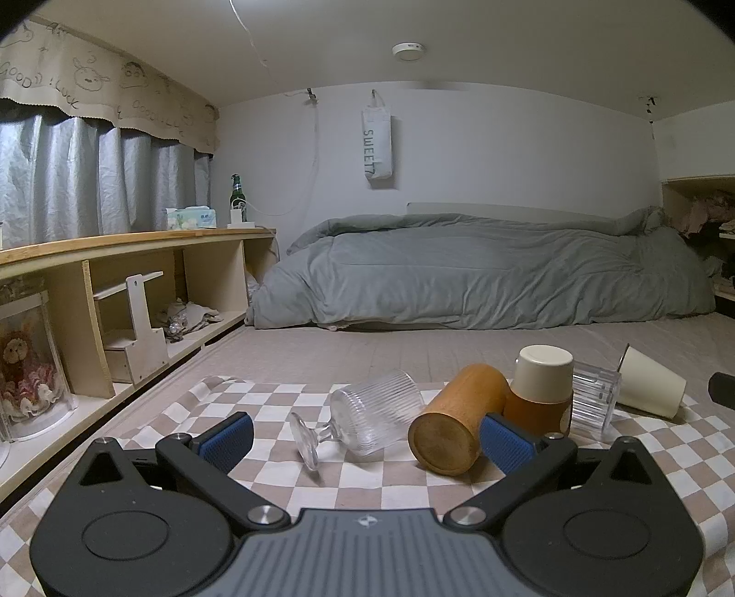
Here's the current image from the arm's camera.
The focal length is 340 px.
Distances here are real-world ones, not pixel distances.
The Euclidean distance from pixel (415, 87) to pixel (356, 73) measures 26 centimeters.
The range from the camera to pixel (356, 73) is 109 centimeters.
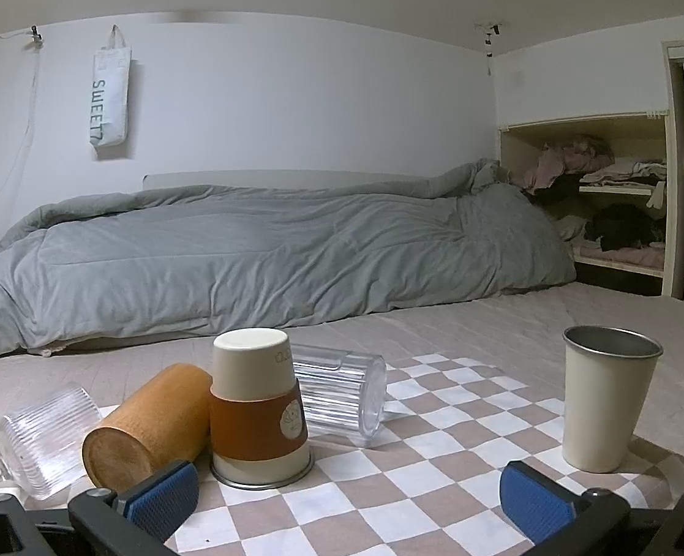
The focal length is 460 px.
The Euclidean distance from pixel (26, 300) to pixel (551, 107) measures 178 centimeters.
The range from the camera to pixel (8, 232) is 104 centimeters.
